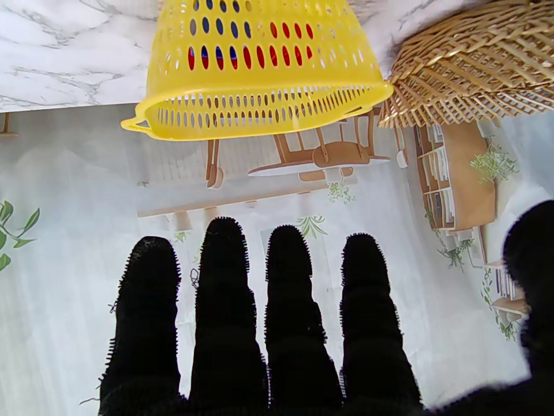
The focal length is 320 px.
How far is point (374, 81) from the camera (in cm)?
18.6
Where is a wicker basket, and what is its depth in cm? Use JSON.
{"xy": [524, 56], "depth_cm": 23.1}
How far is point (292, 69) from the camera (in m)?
0.165
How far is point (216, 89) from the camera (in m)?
0.153
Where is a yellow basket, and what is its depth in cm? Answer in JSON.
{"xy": [265, 70], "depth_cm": 16.0}
